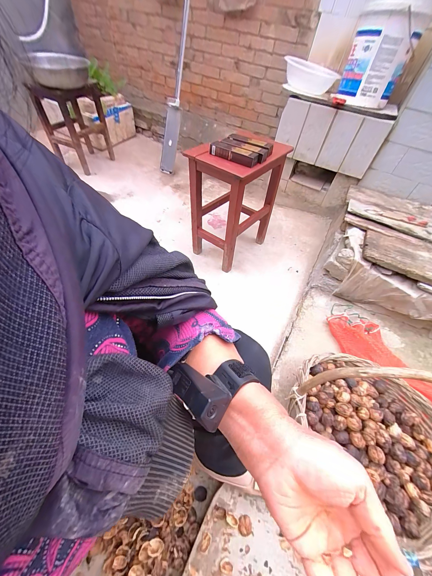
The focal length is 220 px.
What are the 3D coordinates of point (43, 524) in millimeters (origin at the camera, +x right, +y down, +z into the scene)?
(-87, 119, 111)

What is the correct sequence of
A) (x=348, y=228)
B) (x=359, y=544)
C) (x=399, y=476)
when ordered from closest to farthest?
1. (x=359, y=544)
2. (x=399, y=476)
3. (x=348, y=228)

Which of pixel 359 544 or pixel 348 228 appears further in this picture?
pixel 348 228

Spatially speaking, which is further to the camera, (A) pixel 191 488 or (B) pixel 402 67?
(B) pixel 402 67

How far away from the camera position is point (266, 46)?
1.551 metres

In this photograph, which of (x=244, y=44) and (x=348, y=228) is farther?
(x=244, y=44)

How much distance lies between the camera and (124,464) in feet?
0.428

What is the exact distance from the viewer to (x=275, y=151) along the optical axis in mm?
942

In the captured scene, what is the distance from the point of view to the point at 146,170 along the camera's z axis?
1.967 metres

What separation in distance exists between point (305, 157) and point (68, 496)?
1.777 metres

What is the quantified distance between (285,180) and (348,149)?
40.9cm

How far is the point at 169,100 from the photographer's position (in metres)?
1.710

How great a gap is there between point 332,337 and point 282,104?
1.777 m

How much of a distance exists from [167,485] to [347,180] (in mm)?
1820

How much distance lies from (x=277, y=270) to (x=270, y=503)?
118.6cm

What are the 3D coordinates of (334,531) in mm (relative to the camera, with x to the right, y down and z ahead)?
(99, 203, 184)

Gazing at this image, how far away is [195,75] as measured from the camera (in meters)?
1.753

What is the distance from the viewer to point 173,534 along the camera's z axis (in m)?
0.543

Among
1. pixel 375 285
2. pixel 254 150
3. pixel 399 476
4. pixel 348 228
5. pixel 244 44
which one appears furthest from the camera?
pixel 244 44

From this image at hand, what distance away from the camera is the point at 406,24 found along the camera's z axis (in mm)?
1270

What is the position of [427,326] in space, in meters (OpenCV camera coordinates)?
(0.910, 0.164, 0.950)

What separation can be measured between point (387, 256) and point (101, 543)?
4.273ft

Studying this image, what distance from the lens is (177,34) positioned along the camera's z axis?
5.043ft
